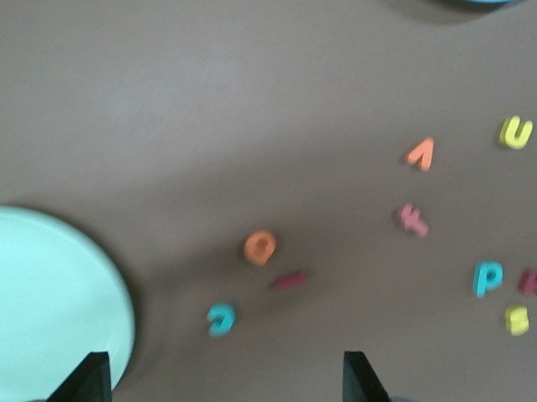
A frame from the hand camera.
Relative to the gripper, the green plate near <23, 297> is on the left.
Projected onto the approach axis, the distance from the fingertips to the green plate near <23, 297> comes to 0.161 metres.
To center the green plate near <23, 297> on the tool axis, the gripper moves 0.181 metres to the left and 0.024 metres down.
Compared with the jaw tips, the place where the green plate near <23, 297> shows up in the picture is higher.
